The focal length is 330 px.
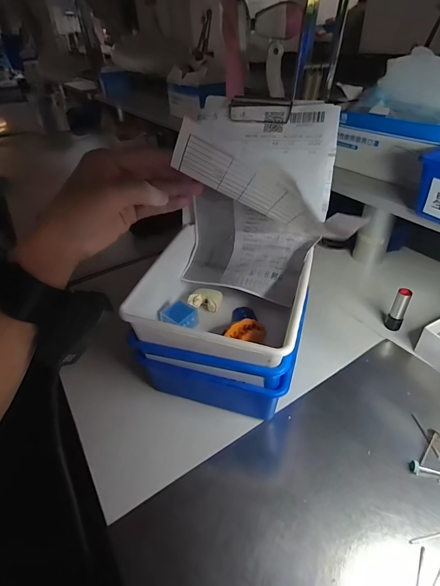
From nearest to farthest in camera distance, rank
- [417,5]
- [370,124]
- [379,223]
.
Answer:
[370,124] < [379,223] < [417,5]

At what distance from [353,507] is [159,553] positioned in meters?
0.16

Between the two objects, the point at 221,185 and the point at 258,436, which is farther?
the point at 258,436

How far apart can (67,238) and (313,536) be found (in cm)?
30.8

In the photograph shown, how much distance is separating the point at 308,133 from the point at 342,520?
34.6 centimetres

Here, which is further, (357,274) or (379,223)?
(357,274)

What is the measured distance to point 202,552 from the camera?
263 mm

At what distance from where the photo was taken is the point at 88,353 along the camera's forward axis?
1.310ft

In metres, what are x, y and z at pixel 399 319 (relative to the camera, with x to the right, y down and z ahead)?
(0.228, 0.033, 0.422)

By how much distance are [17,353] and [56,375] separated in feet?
0.12

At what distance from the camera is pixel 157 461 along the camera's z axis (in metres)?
0.34

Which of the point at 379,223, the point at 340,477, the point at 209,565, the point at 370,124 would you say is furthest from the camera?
the point at 379,223

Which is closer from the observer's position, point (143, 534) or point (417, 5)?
point (143, 534)

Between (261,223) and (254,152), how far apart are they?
7.7 cm

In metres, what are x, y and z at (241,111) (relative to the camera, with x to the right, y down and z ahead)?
(0.022, -0.191, 0.344)

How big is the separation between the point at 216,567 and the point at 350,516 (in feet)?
0.37

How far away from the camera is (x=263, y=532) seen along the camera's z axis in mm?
267

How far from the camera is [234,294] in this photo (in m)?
0.39

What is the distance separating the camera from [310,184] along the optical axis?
33.4 centimetres

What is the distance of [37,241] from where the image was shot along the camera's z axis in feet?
0.85

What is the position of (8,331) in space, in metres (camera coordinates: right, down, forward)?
(-0.171, 0.031, 0.268)

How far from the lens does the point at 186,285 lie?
40.9cm

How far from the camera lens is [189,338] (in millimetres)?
279
